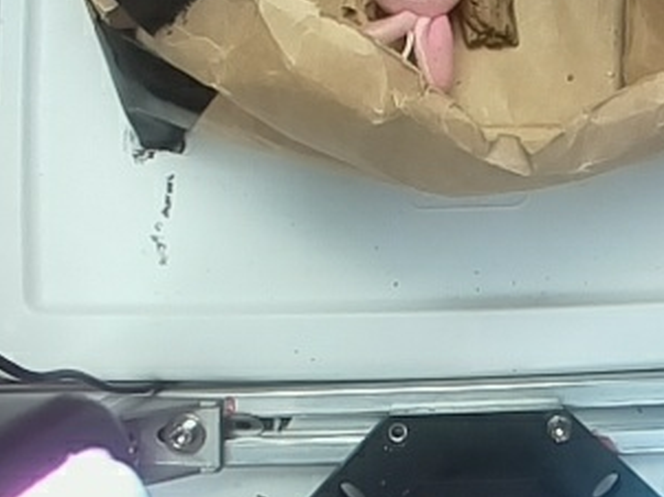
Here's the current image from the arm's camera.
Work out how far the surface at (216,348) is from the surface at (385,317). Give it in millimetres. A rough figure will do. Answer in a sentence. The estimated distance from the surface at (385,317) to the surface at (216,348) is 68 mm.
Where in the image can you see the crumpled brown paper tub? (487,144)
How far is the surface at (612,412) from where the picture was taken (millimetres)? A rough figure will do. Answer in a sentence. The distance from the camera to the surface at (612,412) is 280 mm.
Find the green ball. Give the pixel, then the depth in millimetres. I can't tell, because I don't see any green ball.
